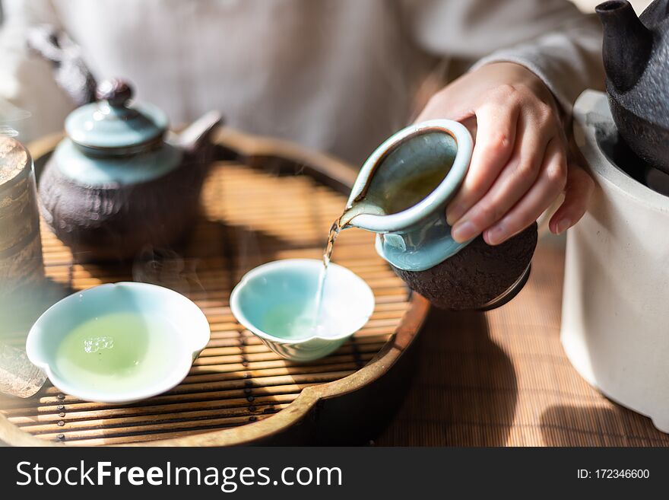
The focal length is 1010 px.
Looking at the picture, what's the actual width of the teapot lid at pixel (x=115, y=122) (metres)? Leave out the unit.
0.055
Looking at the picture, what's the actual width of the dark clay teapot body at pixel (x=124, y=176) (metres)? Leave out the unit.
0.110
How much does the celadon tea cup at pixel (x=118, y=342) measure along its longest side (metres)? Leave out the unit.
0.087
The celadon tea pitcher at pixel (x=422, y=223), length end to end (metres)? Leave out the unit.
0.090
